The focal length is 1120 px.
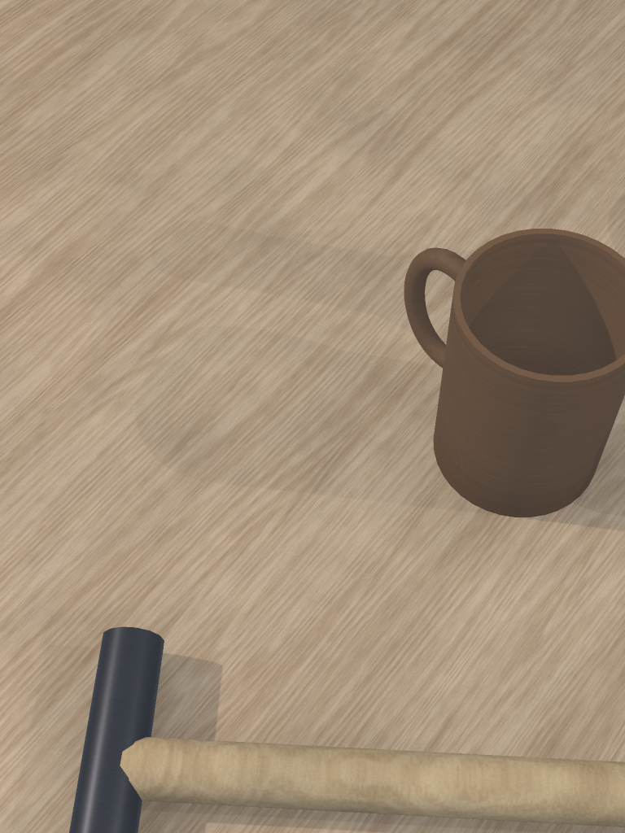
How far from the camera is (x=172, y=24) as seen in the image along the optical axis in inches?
28.72

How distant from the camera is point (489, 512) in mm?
528

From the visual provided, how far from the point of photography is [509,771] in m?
0.436

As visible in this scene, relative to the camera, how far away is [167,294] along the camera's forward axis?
604 millimetres

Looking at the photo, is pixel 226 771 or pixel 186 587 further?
pixel 186 587

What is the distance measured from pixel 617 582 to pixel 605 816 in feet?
0.368

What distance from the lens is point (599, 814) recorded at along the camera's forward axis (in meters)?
0.431

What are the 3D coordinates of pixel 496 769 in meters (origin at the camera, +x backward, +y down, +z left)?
(-0.437, 0.138, -0.072)

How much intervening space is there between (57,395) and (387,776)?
0.844ft

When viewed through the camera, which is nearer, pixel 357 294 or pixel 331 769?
pixel 331 769

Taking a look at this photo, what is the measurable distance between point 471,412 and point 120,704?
0.623 feet

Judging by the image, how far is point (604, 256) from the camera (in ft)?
1.548

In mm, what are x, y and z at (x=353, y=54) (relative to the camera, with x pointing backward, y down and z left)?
(-710, -231, -26)

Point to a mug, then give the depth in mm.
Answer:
[537,327], 528 mm

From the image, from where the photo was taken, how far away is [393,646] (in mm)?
492

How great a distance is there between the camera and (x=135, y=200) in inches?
25.33

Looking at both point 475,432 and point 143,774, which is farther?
point 475,432

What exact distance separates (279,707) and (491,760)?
93mm
